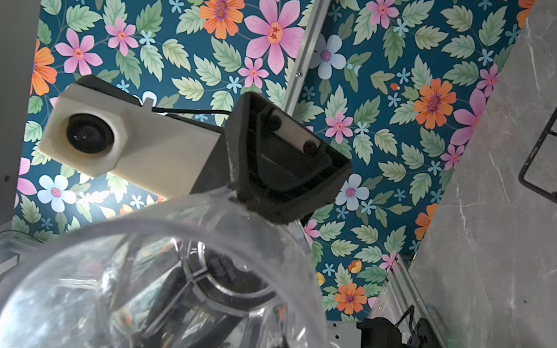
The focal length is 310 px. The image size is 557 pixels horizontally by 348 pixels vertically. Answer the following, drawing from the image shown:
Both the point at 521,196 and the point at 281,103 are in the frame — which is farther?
the point at 281,103

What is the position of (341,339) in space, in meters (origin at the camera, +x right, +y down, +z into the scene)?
(0.099, 0.238, 0.461)

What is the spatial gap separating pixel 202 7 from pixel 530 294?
75.3 cm

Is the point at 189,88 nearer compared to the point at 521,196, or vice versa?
the point at 521,196

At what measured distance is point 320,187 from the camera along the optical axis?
5.51 inches

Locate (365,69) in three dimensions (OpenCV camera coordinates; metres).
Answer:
(0.199, -0.217, 0.684)

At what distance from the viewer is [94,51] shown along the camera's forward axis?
2.455 ft

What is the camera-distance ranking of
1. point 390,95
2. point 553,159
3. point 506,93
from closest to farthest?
point 553,159 < point 506,93 < point 390,95

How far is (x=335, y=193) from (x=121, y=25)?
2.432ft

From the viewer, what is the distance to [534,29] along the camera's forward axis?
516 mm

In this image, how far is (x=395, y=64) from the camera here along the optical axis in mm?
673

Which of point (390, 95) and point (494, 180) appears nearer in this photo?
point (494, 180)

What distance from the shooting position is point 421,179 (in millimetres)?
722

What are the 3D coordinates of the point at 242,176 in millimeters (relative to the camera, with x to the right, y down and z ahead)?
(-12, 1, 119)

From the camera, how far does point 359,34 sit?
2.197 ft

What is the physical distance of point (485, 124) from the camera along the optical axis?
572 mm

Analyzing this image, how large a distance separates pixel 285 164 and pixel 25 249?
36.54 inches

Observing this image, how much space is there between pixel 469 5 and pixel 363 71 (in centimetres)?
25.4

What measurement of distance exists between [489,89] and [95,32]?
0.875 m

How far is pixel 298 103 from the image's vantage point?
2.359ft

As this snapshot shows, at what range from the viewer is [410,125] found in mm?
698

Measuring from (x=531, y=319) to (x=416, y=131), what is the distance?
1.455 feet

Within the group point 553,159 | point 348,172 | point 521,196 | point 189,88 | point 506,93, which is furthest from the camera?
point 189,88
